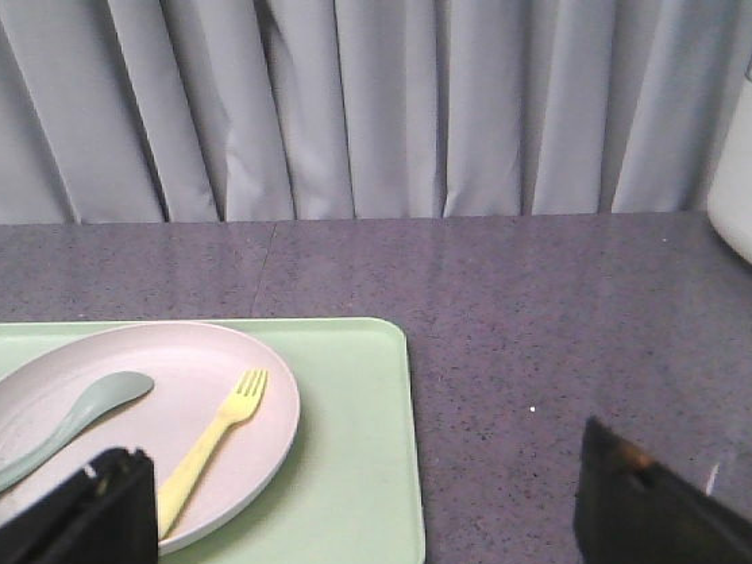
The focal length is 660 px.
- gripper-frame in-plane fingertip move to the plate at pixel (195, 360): 12.6cm left; 15.0cm down
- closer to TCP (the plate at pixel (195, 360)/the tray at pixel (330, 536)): the tray
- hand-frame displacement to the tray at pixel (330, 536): 1.5cm left; 19.1cm down; 22.1cm forward
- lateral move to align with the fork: 8.5cm left
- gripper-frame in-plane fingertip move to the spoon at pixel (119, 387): 17.3cm left; 15.5cm down
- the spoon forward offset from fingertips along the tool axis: 33.7cm
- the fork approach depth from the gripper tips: 32.0cm
